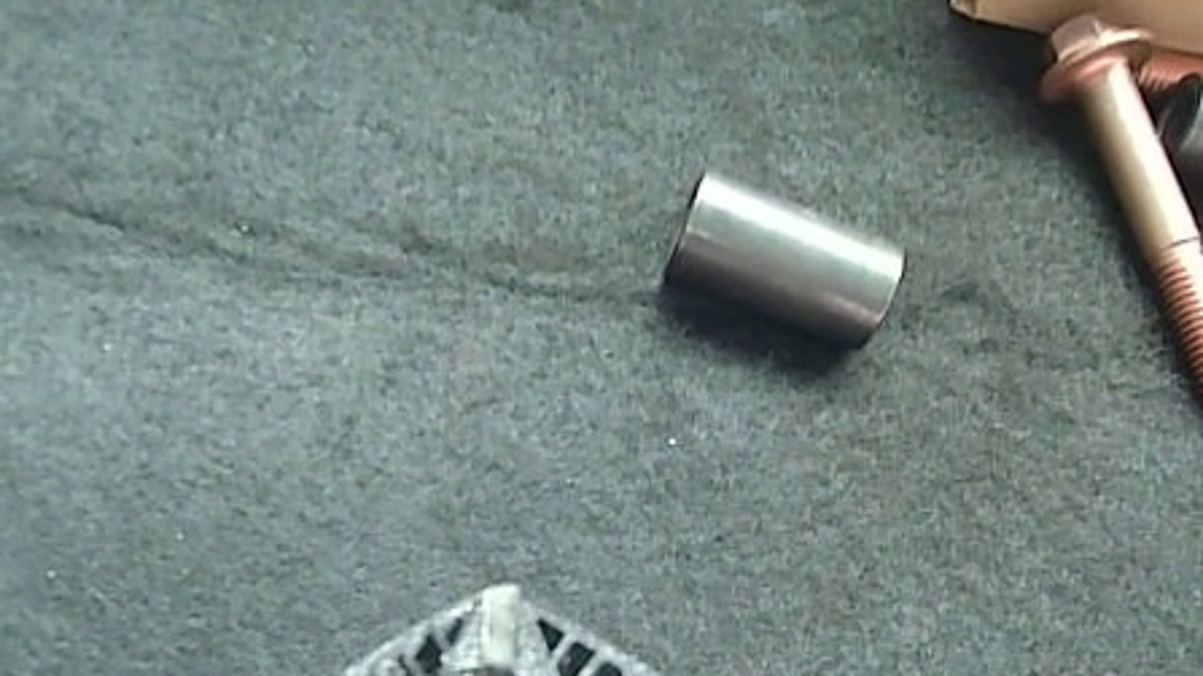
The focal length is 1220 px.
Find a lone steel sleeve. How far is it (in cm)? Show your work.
Pixel: (787, 257)
Endpoints: (686, 227), (889, 305)
Size in pixels = √((889 - 686)² + (305 - 227)²) = 217 px
Real size ≈ 3.3 cm
Distance = focal length · real size / size in pixels = 1220 · 3.3 / 217 = 18.6 cm
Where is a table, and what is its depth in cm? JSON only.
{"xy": [106, 160], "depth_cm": 17.8}
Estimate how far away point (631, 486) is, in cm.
17.7
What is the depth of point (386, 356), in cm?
17.6
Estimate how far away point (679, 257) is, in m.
0.183
